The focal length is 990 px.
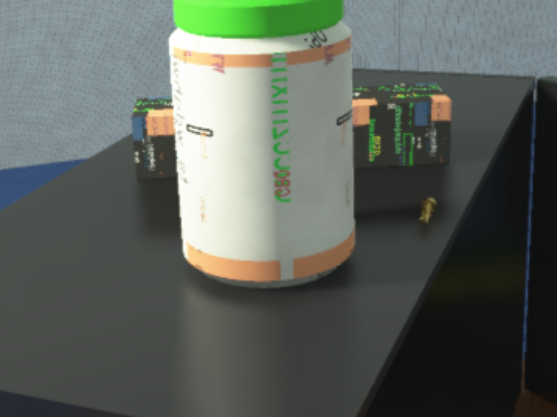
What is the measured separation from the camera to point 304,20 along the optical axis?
1.263 ft

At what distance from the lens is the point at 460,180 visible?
0.54m

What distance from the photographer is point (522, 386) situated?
33.26 inches

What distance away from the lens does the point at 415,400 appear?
0.82m

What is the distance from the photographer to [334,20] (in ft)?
1.30

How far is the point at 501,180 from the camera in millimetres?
781

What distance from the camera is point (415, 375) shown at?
0.86 m

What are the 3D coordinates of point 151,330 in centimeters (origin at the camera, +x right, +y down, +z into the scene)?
(-5.0, 4.8, 39.1)

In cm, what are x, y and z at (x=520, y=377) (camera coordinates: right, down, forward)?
(19.9, 13.9, 83.6)

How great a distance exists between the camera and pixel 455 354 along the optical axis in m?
0.85

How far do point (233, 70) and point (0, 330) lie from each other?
13.9cm
